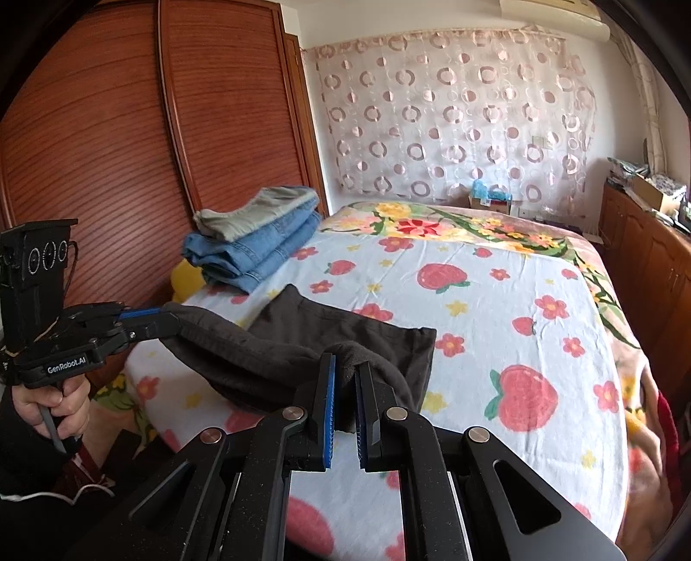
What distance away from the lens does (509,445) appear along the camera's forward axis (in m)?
0.170

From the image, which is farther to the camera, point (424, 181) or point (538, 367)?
point (424, 181)

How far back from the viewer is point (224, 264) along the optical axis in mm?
402

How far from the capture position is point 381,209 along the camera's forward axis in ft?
4.573

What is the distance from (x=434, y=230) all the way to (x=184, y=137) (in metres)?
1.095

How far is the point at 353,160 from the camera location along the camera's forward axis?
2.063m

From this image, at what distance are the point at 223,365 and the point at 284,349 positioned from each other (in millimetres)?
50

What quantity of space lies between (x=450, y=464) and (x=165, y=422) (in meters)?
0.314

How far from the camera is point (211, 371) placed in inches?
6.48

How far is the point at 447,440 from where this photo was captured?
0.072 m

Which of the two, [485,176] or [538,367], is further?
[485,176]

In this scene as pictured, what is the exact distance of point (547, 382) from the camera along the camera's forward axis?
205 millimetres

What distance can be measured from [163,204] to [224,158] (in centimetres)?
30.3

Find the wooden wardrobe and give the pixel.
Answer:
[108, 130]

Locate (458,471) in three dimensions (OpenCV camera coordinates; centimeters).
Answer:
(3.5, 5.3, 6.5)

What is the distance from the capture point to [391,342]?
280 millimetres

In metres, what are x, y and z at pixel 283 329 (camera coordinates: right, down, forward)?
(-0.070, 0.038, 0.311)
